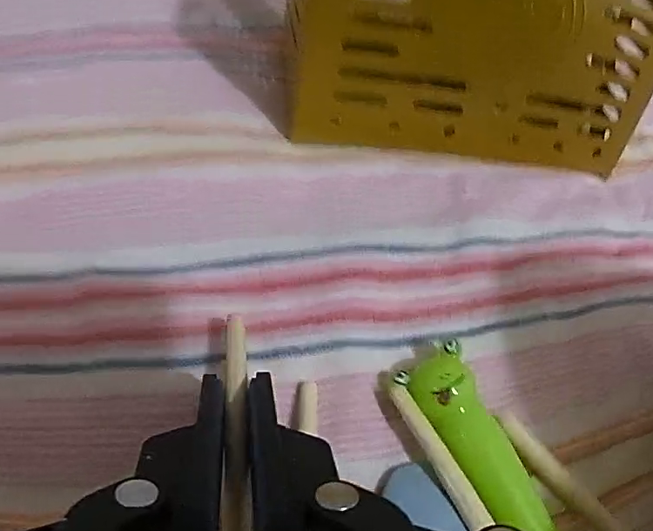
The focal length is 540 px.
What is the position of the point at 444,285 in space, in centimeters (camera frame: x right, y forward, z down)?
(3.7, 16.7, 0.6)

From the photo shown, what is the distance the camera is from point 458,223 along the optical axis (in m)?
0.18

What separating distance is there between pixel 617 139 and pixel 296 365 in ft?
0.57

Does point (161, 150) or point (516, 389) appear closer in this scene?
point (516, 389)

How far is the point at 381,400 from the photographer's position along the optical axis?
0.14m

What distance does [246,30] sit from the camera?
239 millimetres

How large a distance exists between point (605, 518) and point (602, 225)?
0.12 metres

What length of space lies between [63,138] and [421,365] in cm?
14.7

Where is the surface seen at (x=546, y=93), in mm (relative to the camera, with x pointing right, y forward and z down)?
(87, 190, -65)

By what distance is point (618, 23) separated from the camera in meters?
0.17

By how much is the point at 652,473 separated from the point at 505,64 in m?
0.15

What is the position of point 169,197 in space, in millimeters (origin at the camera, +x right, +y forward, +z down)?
(-51, 170, -23)

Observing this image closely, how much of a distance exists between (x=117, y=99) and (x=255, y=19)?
0.09 meters

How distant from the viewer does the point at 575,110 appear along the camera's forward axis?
197 millimetres

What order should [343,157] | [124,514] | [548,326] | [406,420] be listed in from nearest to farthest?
[124,514]
[406,420]
[548,326]
[343,157]

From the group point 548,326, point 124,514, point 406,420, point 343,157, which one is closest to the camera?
point 124,514

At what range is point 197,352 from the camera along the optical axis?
140mm

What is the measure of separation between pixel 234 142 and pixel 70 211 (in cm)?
6.5

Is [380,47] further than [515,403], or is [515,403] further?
[380,47]

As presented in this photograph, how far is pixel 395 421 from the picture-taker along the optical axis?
5.46 inches

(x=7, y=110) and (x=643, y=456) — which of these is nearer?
(x=643, y=456)

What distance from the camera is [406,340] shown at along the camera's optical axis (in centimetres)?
15.4

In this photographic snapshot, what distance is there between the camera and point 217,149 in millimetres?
186
